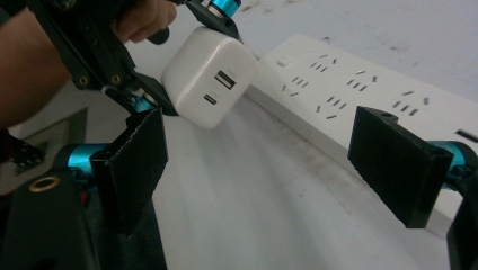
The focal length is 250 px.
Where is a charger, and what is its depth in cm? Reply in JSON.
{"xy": [211, 77], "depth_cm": 13.2}
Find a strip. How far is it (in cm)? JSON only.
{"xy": [361, 89], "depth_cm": 20.6}
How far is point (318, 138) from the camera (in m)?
0.203
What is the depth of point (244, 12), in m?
0.400
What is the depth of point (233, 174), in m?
0.227
